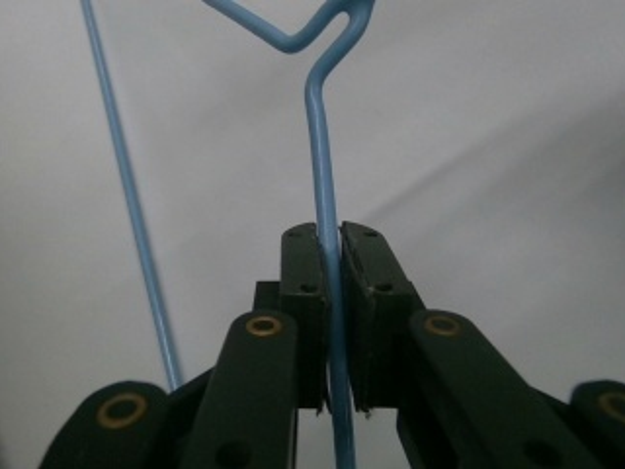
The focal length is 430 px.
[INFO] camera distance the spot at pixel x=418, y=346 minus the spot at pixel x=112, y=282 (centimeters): -9
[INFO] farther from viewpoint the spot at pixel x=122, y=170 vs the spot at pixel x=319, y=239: spot at pixel x=122, y=170
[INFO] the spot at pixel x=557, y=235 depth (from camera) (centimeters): 16
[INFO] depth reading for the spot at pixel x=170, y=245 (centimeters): 16
